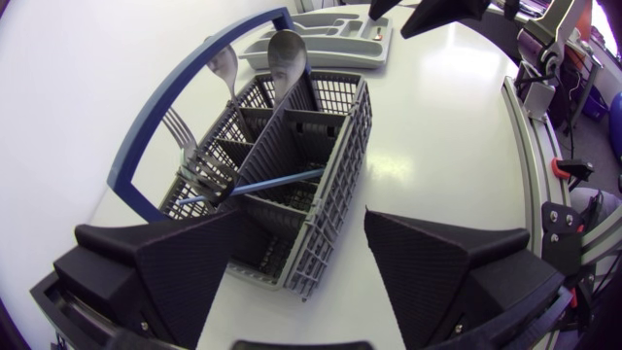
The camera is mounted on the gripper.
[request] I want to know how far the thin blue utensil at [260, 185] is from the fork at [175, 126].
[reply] 111 mm.
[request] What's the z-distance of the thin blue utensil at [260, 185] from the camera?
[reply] 189 mm.
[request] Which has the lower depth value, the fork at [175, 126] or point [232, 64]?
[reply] The fork at [175, 126].
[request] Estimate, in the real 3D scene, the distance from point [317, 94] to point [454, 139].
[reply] 216 mm.
